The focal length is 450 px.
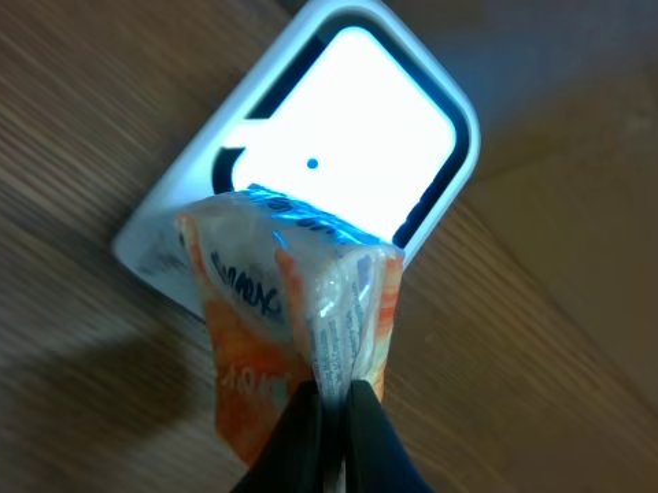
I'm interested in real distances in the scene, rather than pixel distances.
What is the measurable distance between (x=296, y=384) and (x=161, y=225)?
0.075 metres

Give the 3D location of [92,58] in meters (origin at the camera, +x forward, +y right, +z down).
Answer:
(0.183, -0.098, -0.078)

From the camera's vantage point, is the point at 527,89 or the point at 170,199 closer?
the point at 170,199

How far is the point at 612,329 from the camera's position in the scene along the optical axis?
0.334 metres

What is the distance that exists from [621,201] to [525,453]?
0.553 feet

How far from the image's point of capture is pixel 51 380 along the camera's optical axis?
0.521 ft

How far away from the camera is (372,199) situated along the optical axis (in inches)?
6.10

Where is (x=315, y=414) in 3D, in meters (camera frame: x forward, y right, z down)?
(0.078, -0.002, 0.029)

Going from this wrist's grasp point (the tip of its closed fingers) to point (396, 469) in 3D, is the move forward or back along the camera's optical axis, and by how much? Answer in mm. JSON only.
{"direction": "back", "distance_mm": 36}

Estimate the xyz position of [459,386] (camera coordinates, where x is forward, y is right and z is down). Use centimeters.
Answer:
(26.4, 7.8, 8.4)

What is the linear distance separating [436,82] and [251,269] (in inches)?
4.12

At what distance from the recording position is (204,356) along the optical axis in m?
0.189

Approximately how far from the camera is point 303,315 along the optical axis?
0.272 feet

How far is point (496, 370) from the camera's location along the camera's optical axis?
283mm

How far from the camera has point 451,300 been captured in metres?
0.271

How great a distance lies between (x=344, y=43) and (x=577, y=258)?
234mm

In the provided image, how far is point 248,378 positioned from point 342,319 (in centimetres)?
3.4

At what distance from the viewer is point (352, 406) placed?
0.258 ft

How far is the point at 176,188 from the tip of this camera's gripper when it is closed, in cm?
8.0

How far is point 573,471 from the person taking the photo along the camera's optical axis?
309 mm

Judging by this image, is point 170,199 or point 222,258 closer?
point 222,258

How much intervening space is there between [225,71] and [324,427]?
184 millimetres

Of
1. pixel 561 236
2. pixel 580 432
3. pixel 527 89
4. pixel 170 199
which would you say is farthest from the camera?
pixel 580 432

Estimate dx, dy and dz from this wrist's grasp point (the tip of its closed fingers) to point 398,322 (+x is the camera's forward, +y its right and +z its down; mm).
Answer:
(151, 38, 8)

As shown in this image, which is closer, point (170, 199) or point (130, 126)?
point (170, 199)

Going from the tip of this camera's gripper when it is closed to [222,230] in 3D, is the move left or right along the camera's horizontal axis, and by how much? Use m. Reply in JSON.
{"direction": "left", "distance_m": 0.025}

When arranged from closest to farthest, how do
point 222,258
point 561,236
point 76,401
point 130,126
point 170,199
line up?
point 222,258 → point 170,199 → point 76,401 → point 130,126 → point 561,236
